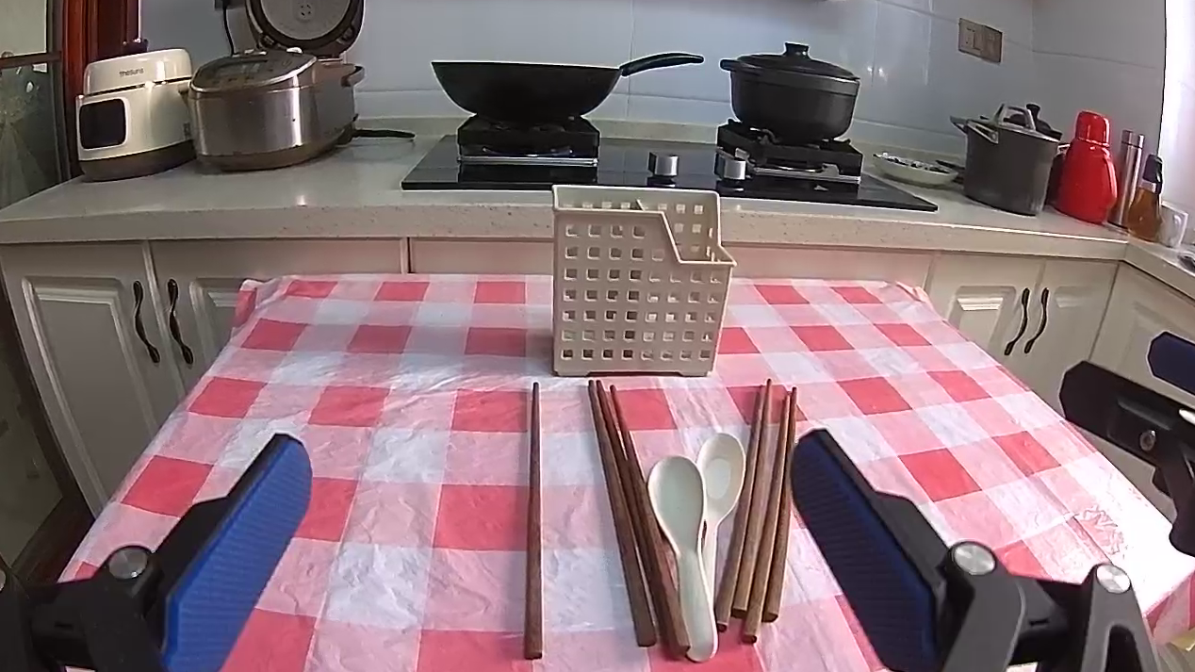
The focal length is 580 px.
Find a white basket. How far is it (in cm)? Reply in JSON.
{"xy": [640, 262], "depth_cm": 45.5}
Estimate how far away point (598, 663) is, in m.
0.238
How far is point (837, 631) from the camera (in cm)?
24.3
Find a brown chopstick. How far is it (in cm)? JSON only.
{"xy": [598, 419], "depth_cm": 42.9}
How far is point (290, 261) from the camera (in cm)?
68.3
